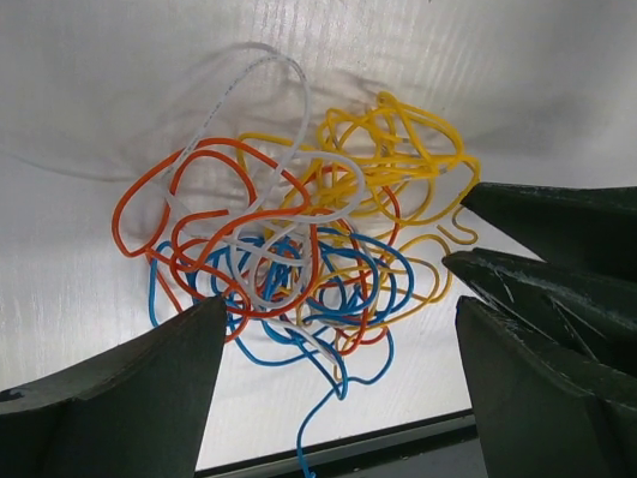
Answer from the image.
Can you tell how far the spot at pixel (20, 398) is from the camera?
Options: 0.9 inches | 2.8 inches | 1.6 inches | 5.0 inches
=> 2.8 inches
Between the spot at pixel (535, 365) and the spot at pixel (131, 106), how much farther out is the latter?
Options: 5.7 inches | 3.4 inches | 2.1 inches | 1.3 inches
=> 2.1 inches
Depth of the spot at pixel (594, 204) from the viewer?
Options: 3.6 inches | 6.1 inches | 10.2 inches
=> 6.1 inches
Does the spot at pixel (516, 60) appear closer to the camera than the spot at pixel (262, 111) in this picture?
Options: Yes | No
=> No
